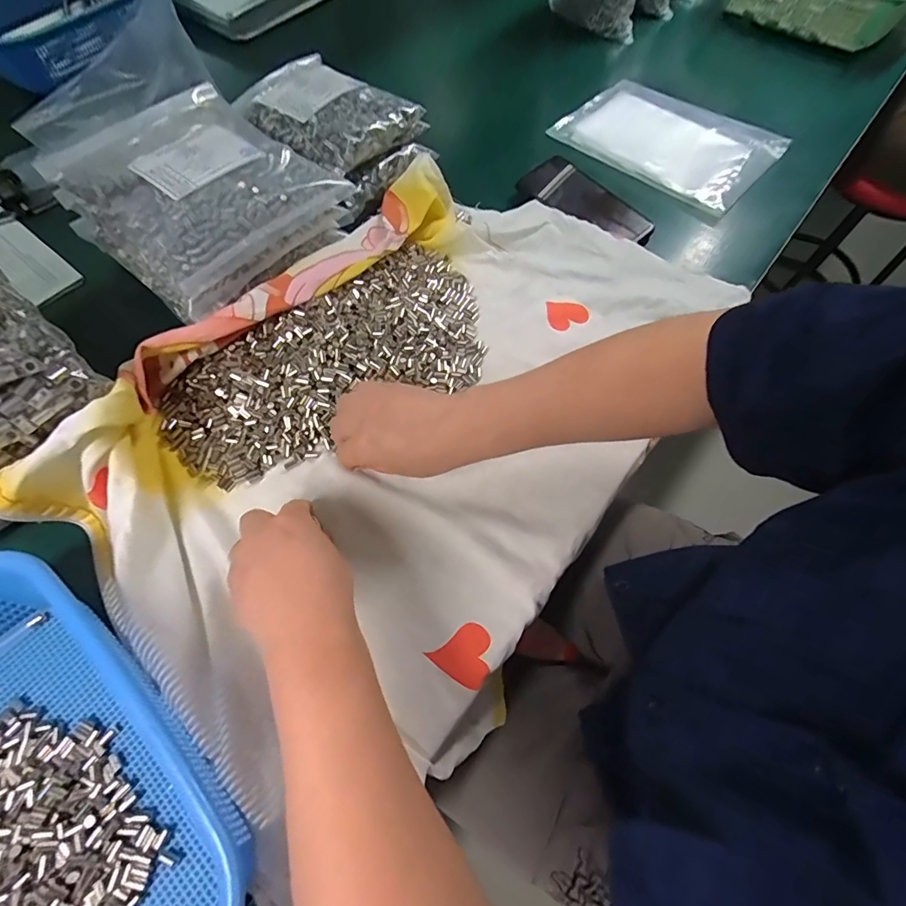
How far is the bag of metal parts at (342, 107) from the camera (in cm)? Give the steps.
Edge pixels: (233, 103), (427, 126)
Actual size ≈ 21.4 cm
Size in pixels = √((427 - 233)² + (126 - 103)²) = 195 px
Focal length ≈ 460 px
Depth = focal length · actual size / size in pixels = 460 · 21.4 / 195 = 50.5 cm
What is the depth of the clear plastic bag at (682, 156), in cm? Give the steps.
Edge pixels: (546, 132), (789, 143)
Actual size ≈ 32.6 cm
Size in pixels = √((789 - 546)² + (143 - 132)²) = 243 px
Depth = focal length · actual size / size in pixels = 460 · 32.6 / 243 = 61.7 cm
